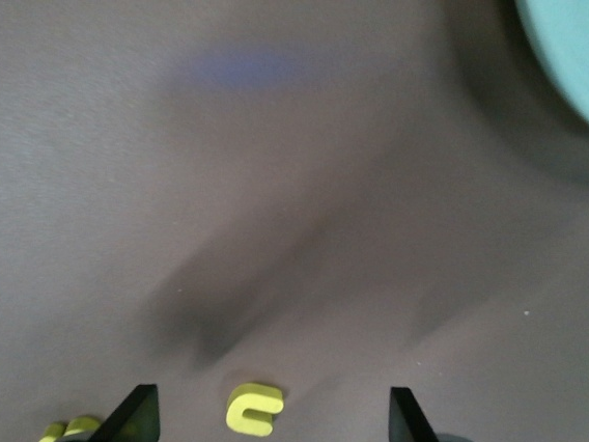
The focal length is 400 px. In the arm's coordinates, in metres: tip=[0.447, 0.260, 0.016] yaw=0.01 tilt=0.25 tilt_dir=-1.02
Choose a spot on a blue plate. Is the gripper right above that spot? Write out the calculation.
Blue plate: pixel (582, 38)
Spot straight below the gripper: (273, 363)
Error right in the picture ≈ 0.117 m
Error up in the picture ≈ 0.135 m
Picture right, in the arm's axes = (cos(yaw), sin(yaw)) = (cos(0.01), sin(0.01)) = (1.000, 0.010)
Picture up, in the arm's axes = (-sin(yaw), cos(yaw)) = (-0.010, 1.000)
Move = error right × picture right + error up × picture up = 0.117 × (1.000, 0.010) + 0.135 × (-0.010, 1.000) = (0.116, 0.136) m
Target = tip + move = (0.447, 0.260) + (0.116, 0.136) = (0.563, 0.396) m
Distance to move = √(0.116² + 0.136²) = 0.179 m
Lined up (within 0.02 m)? 0.179 ≥ 0.02, so no
